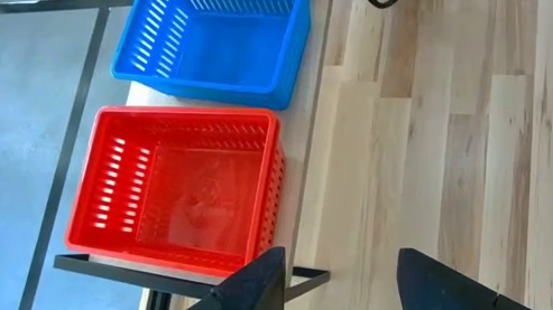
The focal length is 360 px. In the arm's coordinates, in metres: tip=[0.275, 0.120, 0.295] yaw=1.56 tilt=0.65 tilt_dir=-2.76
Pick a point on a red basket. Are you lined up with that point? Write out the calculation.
Red basket: pixel (180, 195)
Spot straight below the gripper: (405, 284)
Gap right in the picture ≈ -0.182 m
Gap up in the picture ≈ 0.075 m
Picture right, in the arm's axes = (cos(yaw), sin(yaw)) = (cos(1.56), sin(1.56)) = (0.011, 1.000)
Picture up, in the arm's axes = (-sin(yaw), cos(yaw)) = (-1.000, 0.011)
Move = gap right · picture right + gap up · picture up = -0.182 · (0.011, 1.000) + 0.075 · (-1.000, 0.011) = (-0.077, -0.181) m
Goal = tip + move = (0.275, 0.120) + (-0.077, -0.181) = (0.198, -0.061) m
Length of the move = √((-0.077)² + (-0.181)²) = 0.197 m
Lined up (within 0.02 m)? 0.197 ≥ 0.02, so no
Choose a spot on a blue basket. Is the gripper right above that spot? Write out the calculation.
Blue basket: pixel (212, 48)
Spot straight below the gripper: (405, 284)
Gap right in the picture ≈ -0.160 m
Gap up in the picture ≈ 0.221 m
Picture right, in the arm's axes = (cos(yaw), sin(yaw)) = (cos(1.56), sin(1.56)) = (0.011, 1.000)
Picture up, in the arm's axes = (-sin(yaw), cos(yaw)) = (-1.000, 0.011)
Move = gap right · picture right + gap up · picture up = -0.160 · (0.011, 1.000) + 0.221 · (-1.000, 0.011) = (-0.223, -0.158) m
Goal = tip + move = (0.275, 0.120) + (-0.223, -0.158) = (0.052, -0.038) m
Length of the move = √((-0.223)² + (-0.158)²) = 0.273 m
Lined up (within 0.02 m)? 0.273 ≥ 0.02, so no
